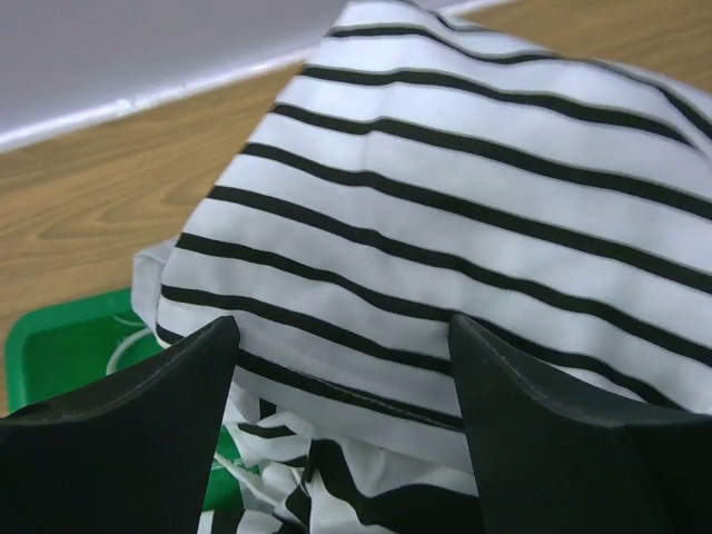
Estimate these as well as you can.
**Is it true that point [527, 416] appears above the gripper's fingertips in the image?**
no

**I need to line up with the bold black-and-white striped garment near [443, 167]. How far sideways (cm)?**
3.2 centimeters to the right

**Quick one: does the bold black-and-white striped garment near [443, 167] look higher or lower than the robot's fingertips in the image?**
higher

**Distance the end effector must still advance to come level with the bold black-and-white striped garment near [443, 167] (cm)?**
2.9 centimeters

